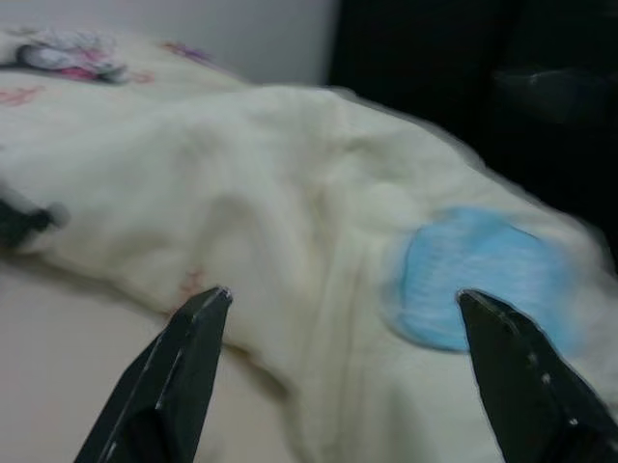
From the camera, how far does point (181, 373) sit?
0.244 ft

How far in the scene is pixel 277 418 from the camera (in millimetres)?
252

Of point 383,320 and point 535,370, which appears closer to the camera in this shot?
point 535,370

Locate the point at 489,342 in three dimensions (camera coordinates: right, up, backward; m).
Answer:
(0.042, -0.027, -0.093)

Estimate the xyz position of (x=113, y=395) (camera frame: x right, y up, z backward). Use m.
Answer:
(-0.036, -0.030, -0.071)

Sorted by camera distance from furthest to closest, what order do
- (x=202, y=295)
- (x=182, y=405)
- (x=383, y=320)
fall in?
(x=383, y=320), (x=202, y=295), (x=182, y=405)

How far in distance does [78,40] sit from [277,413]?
91.6cm

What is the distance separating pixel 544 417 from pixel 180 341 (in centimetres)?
7.1

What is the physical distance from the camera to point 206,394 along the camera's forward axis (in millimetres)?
90

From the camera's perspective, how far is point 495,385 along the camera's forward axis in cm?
8.9

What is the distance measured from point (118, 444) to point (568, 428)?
0.07 metres

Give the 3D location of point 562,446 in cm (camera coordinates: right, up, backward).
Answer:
(4.3, -3.7, -6.7)

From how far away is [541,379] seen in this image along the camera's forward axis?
0.243ft

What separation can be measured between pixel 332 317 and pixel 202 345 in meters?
0.17

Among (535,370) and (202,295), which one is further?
(202,295)

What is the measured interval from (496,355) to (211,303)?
0.07 metres

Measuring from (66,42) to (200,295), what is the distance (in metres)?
0.96

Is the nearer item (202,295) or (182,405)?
(182,405)

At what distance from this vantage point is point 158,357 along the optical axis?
77 millimetres

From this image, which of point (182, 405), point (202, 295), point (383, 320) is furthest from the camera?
point (383, 320)

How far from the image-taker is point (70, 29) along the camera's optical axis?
829mm

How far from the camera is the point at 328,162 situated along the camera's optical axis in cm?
33.1

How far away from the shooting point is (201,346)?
88 mm
